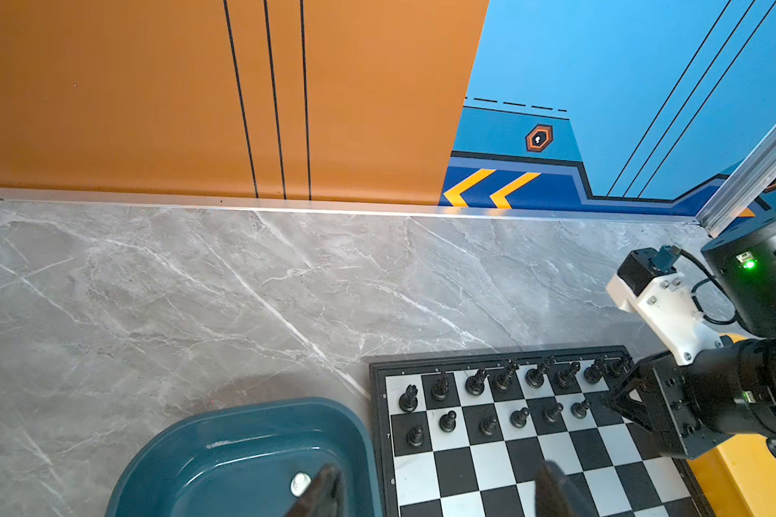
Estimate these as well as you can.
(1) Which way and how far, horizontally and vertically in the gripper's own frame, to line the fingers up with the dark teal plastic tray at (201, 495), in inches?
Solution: The sideways and vertical offset from the gripper's axis to the dark teal plastic tray at (201, 495) is 7.3 in left and 7.5 in down.
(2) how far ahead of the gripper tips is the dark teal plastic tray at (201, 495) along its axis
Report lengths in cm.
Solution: The dark teal plastic tray at (201, 495): 12.7 cm.
